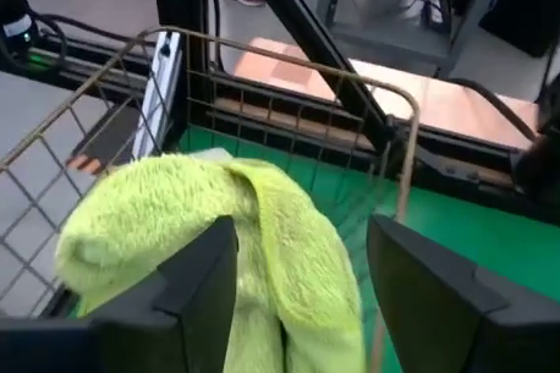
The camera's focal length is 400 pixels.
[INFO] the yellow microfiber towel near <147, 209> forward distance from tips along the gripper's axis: 5.5 centimeters.
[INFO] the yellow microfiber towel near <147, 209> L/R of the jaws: Left.
